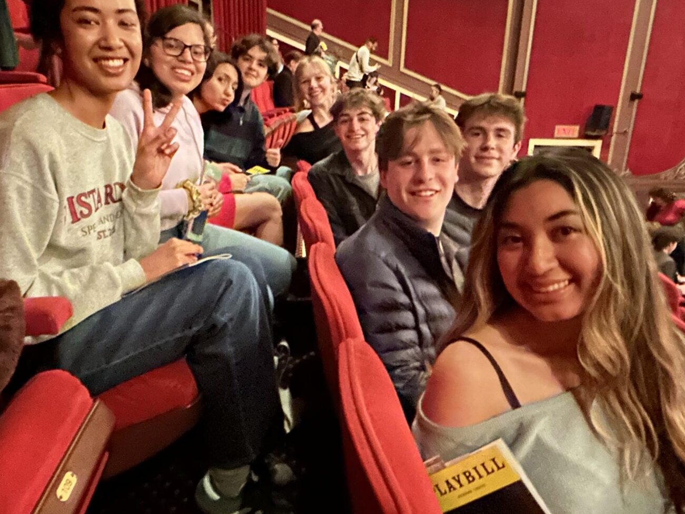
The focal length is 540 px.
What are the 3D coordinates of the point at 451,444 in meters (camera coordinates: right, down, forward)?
(0.13, 0.23, 0.68)

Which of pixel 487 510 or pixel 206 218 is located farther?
pixel 206 218

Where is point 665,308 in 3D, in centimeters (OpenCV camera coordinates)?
(46, 7, 80)

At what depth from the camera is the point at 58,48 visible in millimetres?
1070

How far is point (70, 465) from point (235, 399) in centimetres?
46

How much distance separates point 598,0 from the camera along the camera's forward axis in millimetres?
7229

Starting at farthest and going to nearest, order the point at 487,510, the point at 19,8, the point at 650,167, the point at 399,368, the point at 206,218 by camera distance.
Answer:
the point at 650,167 → the point at 19,8 → the point at 206,218 → the point at 399,368 → the point at 487,510

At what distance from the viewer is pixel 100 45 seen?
105 cm

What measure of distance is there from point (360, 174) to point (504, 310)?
1.32m

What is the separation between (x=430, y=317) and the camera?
128 centimetres

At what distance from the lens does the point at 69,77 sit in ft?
3.51

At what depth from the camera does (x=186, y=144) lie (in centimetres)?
178

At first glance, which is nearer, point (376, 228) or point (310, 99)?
point (376, 228)

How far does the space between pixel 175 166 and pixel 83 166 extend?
66 cm

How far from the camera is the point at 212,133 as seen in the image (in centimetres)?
257

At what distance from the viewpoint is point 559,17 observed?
725cm

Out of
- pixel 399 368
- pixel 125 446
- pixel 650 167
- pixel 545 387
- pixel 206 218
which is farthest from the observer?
pixel 650 167

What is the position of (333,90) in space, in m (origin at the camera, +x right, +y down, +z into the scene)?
(-0.06, -0.93, 2.98)

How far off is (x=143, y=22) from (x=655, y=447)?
1235mm

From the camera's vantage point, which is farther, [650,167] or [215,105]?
[650,167]

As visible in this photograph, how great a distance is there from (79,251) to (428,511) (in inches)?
34.4

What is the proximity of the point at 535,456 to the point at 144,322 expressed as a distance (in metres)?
0.74

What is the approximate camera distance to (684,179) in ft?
26.4
